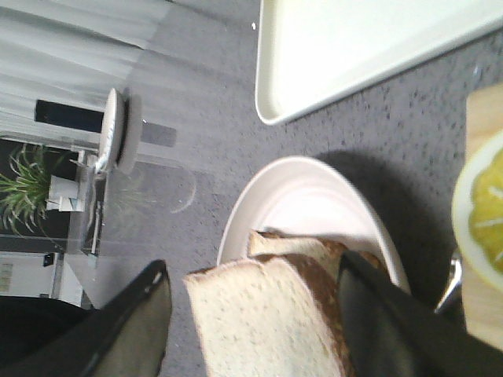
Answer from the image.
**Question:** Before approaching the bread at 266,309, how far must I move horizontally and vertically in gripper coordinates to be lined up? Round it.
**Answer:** Go 1 centimeter to the right and 6 centimeters down.

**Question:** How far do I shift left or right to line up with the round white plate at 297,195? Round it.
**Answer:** It's 3 centimeters to the right.

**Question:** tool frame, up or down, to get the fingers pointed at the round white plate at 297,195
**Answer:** Go down.

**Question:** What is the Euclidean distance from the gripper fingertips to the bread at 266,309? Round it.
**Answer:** About 9 centimeters.

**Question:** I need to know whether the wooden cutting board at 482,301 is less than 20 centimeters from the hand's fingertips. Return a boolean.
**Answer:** true

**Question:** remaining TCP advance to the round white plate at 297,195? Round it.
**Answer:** The round white plate at 297,195 is 14 centimeters ahead.

